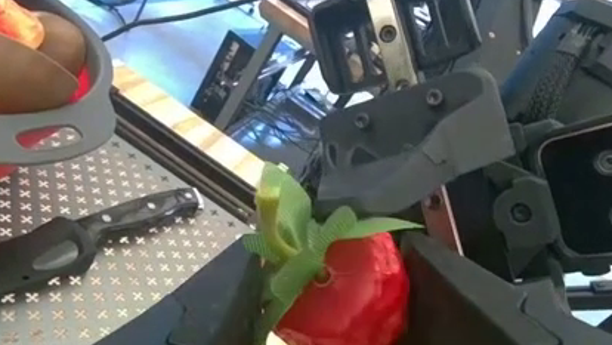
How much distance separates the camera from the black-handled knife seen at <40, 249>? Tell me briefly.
Close to 24.9 cm.
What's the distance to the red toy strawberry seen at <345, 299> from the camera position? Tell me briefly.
Looks like 9.1 cm.
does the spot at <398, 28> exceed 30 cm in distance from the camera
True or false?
false
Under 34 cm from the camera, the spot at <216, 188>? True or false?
false
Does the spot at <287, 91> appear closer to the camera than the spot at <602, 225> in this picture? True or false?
false
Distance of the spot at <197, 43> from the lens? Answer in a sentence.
It's 320.8 cm away.
